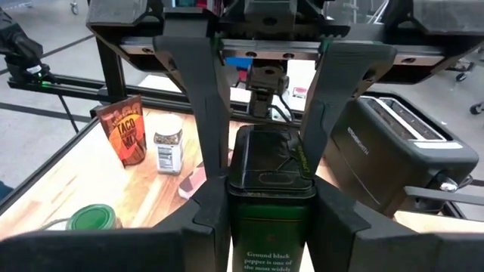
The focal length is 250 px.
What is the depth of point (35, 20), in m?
3.364
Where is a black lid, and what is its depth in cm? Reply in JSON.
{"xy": [269, 174], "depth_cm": 8.6}
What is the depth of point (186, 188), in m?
0.412
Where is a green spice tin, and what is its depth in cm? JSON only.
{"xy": [271, 189], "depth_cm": 8.0}
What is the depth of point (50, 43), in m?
2.780
